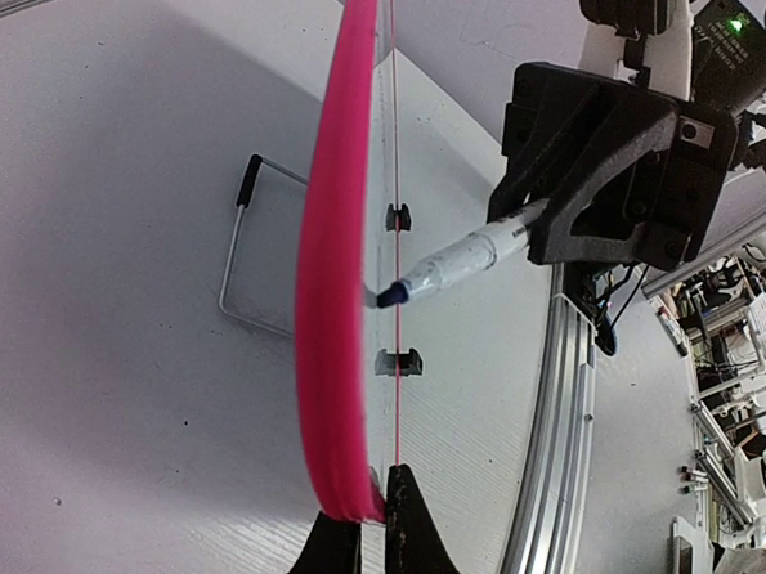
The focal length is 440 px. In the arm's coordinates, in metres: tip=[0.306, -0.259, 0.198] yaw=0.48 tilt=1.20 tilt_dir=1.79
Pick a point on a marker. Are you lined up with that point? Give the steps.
Marker: at (460, 259)
Going straight down, the gripper lands at: (201, 510)
Offset right in the picture ≈ -0.002 m
Offset up in the picture ≈ 0.042 m
Picture right, in the arm's axes = (cos(yaw), sin(yaw)) = (cos(0.48), sin(0.48)) = (0.887, 0.462)
Picture up, in the arm's axes = (-sin(yaw), cos(yaw)) = (-0.462, 0.887)
Move = offset right × picture right + offset up × picture up = -0.002 × (0.887, 0.462) + 0.042 × (-0.462, 0.887) = (-0.021, 0.036) m
Target = tip + move = (0.306, -0.259) + (-0.021, 0.036) = (0.285, -0.223) m
Length of the move = √((-0.021)² + 0.036²) = 0.042 m
Lined up (within 0.02 m)? 0.042 ≥ 0.02, so no
